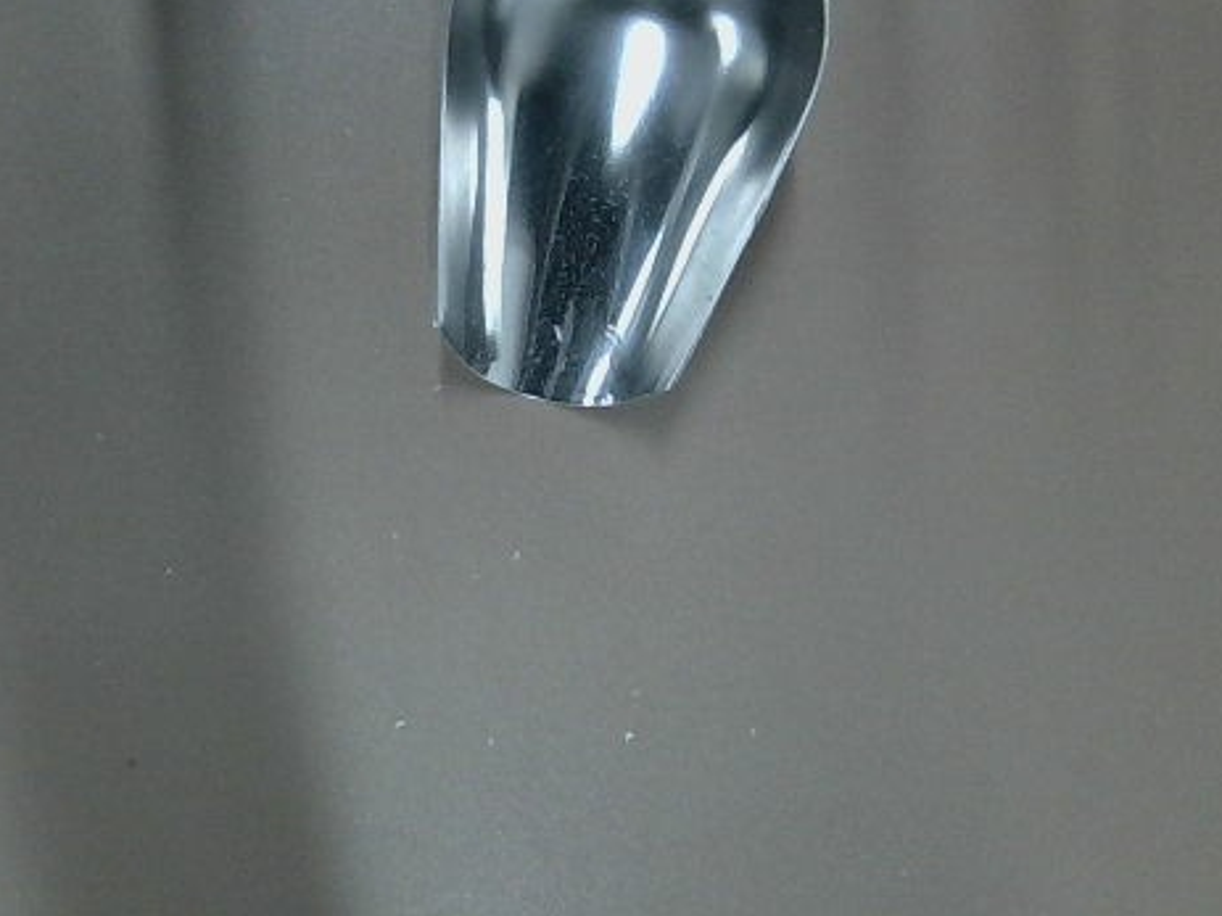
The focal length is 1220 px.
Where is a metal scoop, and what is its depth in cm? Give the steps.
Pixel: (634, 51)
Edges: (444, 97), (802, 127)
Size in the image = sqrt((802 - 444)^2 + (127 - 97)^2) = 359 px
Real size ≈ 9.4 cm
Depth = focal length * real size / size in the image = 1220 * 9.4 / 359 = 31.9 cm
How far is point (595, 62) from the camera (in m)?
0.317
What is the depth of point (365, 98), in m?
0.345
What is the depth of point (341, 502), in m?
0.352
